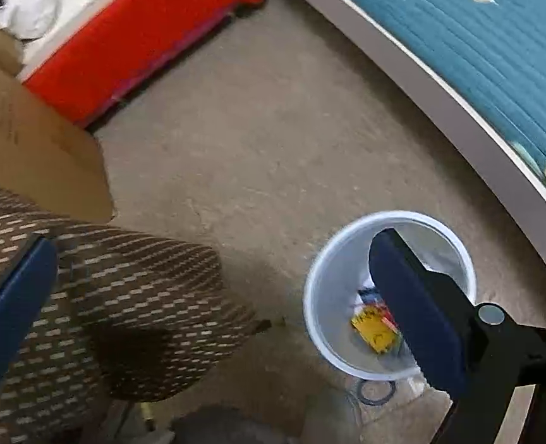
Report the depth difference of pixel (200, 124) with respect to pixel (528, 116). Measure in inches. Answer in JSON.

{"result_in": 30.1}

